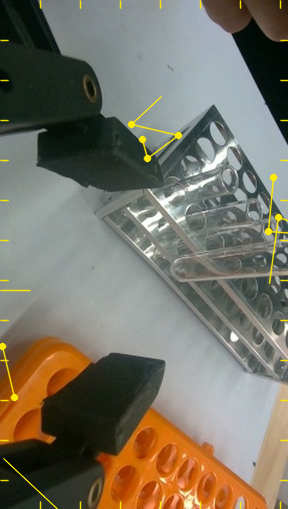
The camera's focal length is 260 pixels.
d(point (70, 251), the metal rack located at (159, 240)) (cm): 6.7
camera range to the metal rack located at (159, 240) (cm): 19.0
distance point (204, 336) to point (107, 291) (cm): 11.8
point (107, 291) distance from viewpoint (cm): 20.9
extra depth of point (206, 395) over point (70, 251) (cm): 6.0
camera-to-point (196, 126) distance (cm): 18.4
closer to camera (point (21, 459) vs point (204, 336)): point (21, 459)
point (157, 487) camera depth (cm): 16.1
